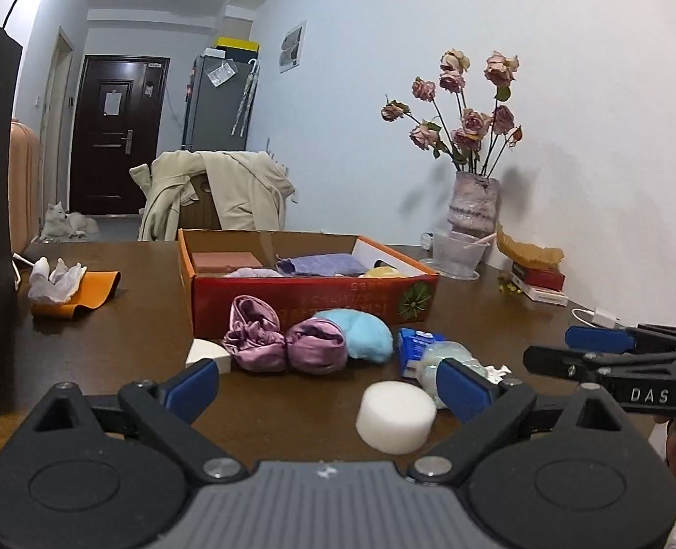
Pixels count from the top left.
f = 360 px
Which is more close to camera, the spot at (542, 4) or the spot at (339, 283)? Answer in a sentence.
That's the spot at (339, 283).
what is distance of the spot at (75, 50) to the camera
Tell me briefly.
2.61m from the camera.
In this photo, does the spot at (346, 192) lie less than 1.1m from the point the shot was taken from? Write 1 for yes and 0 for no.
0
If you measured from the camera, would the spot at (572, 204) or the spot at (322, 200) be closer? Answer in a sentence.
The spot at (572, 204) is closer.
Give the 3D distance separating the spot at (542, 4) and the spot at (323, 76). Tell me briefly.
Straight line: 1.32m.
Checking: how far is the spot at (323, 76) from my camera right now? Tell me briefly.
Depth: 1.77m.
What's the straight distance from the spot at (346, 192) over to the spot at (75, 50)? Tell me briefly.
3.74m or so.
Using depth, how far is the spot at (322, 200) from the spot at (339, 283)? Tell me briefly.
Somewhere around 1.46m.
